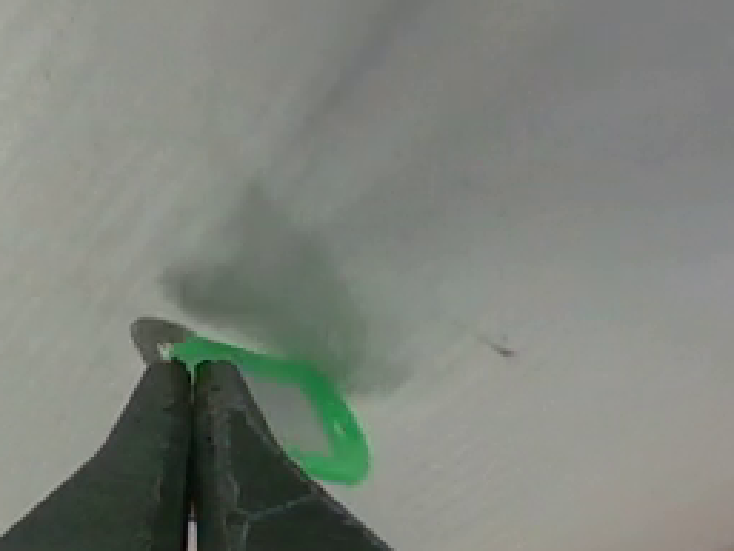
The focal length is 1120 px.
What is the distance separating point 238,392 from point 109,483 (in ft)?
0.108

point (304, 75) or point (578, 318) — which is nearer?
point (304, 75)

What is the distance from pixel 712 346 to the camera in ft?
0.641

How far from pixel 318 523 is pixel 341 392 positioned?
4.15 inches

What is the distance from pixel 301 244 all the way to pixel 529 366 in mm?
53

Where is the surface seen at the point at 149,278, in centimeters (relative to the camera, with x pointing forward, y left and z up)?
(16.6, 3.3, 0.0)

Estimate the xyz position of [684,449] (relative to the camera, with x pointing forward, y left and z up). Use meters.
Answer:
(0.225, -0.060, -0.033)

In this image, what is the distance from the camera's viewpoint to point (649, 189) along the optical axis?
0.527ft

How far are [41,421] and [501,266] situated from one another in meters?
0.087

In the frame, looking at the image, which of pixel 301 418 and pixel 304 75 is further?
pixel 301 418

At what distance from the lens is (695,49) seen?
0.140 m

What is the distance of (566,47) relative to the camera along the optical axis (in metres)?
0.137

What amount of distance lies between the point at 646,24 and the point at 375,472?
11.4 cm

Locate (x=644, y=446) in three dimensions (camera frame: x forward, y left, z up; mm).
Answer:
(222, -52, -33)

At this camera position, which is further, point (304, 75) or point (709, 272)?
point (709, 272)

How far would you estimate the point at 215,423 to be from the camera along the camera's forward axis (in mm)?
115

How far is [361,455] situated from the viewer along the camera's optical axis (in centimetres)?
19.2

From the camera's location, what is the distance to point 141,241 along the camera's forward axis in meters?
0.158

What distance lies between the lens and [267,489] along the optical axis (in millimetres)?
98

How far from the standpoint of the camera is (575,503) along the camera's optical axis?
0.241m
